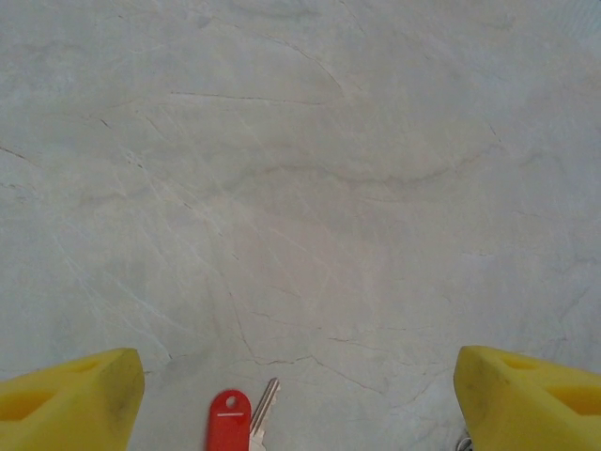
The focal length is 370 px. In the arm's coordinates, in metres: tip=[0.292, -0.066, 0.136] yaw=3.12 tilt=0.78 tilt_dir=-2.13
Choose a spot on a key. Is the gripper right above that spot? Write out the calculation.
Key: at (260, 418)
Going straight down, the gripper lands at: (195, 332)
Error right in the picture ≈ 0.038 m
Error up in the picture ≈ -0.048 m
Picture right, in the arm's axes = (cos(yaw), sin(yaw)) = (cos(3.12), sin(3.12)) = (-1.000, 0.022)
Picture up, in the arm's axes = (-sin(yaw), cos(yaw)) = (-0.022, -1.000)
Move = error right × picture right + error up × picture up = 0.038 × (-1.000, 0.022) + (-0.048) × (-0.022, -1.000) = (-0.037, 0.049) m
Target = tip + move = (0.292, -0.066) + (-0.037, 0.049) = (0.255, -0.017) m
Length of the move = √((-0.037)² + 0.049²) = 0.061 m
Lined up (within 0.02 m)? 0.061 ≥ 0.02, so no
